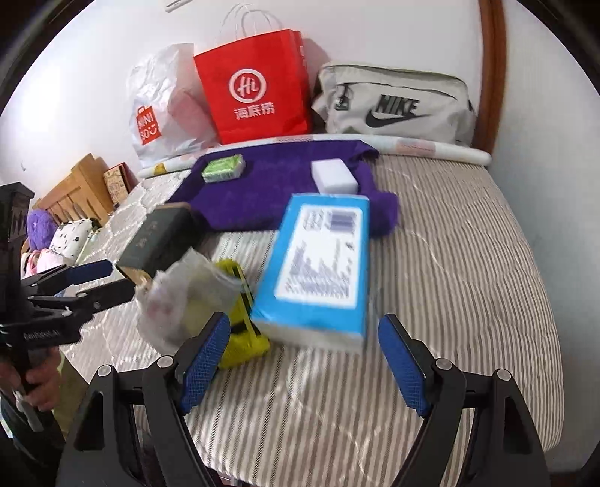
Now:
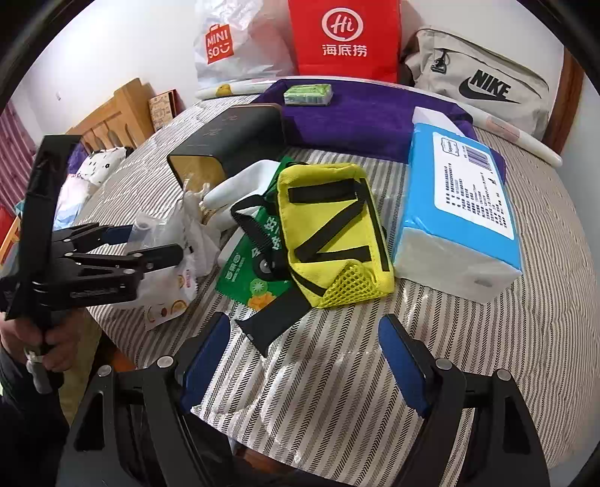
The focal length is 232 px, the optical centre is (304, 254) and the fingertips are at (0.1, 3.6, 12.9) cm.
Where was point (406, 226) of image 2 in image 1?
[254, 315]
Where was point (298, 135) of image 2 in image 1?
[208, 225]
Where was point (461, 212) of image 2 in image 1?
[297, 298]
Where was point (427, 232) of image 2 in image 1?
[267, 320]
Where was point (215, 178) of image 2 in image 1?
[149, 278]
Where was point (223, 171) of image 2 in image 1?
[152, 277]
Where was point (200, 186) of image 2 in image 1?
[141, 281]
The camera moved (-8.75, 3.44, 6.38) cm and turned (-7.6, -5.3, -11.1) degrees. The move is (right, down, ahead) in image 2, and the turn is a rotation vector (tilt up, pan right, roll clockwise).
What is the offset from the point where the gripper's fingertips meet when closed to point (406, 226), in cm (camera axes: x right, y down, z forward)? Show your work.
In image 1: (254, 315)
Lens distortion: too large to triangulate
Depth by eye ~ 11.8 cm
Right of the camera ~ 5.6 cm
Down from the camera ~ -1.6 cm
From the fingertips = (right, down, depth) - fingertips = (5.6, -1.6, 11.8) - (0.1, 3.6, 12.9) = (5.5, -5.2, -1.1) cm
Would closing now pinch that exact spot? no
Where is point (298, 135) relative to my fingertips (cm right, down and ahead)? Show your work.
In image 1: (208, 225)
Lens distortion: too large to triangulate
Depth by eye ~ 25.0 cm
Right of the camera ~ -0.8 cm
Down from the camera ~ -14.2 cm
From the fingertips = (right, down, depth) - fingertips = (-0.8, -14.2, 25.0) - (0.1, 3.6, 12.9) = (-0.9, -17.8, 12.1) cm
Would closing now pinch that exact spot? no
